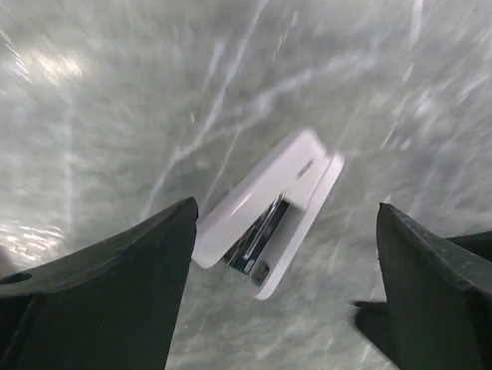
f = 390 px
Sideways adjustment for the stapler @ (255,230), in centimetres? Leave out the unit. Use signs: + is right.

-2.3

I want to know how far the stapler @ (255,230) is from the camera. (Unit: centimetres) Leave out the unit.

23.7

